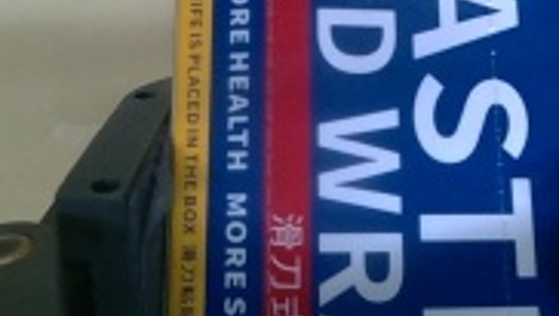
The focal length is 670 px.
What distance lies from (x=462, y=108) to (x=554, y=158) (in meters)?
0.013

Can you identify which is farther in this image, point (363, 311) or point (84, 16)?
point (84, 16)

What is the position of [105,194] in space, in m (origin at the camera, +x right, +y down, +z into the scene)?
(-0.018, 0.004, 0.072)

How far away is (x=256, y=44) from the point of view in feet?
0.267

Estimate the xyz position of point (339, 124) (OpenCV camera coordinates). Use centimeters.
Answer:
(0.7, -0.4, 8.1)

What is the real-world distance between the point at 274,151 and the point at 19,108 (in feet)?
0.554

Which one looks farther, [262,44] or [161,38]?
[161,38]

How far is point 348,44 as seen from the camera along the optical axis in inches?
3.22

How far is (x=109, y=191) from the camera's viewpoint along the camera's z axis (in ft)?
0.243

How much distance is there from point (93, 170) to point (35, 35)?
0.158 m

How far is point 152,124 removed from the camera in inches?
3.33

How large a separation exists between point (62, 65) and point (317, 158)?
0.164 meters

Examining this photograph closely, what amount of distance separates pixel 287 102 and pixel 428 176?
1.9 cm

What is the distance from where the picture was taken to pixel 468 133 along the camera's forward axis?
0.082 m

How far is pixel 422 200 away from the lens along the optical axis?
0.081 m

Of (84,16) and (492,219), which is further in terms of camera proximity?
(84,16)

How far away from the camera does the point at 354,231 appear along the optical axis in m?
0.081

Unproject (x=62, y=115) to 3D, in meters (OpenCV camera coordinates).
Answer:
(-0.074, -0.015, 0.229)

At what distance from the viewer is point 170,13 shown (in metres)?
0.222

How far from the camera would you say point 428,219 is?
0.267 feet

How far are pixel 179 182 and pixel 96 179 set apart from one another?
0.011m
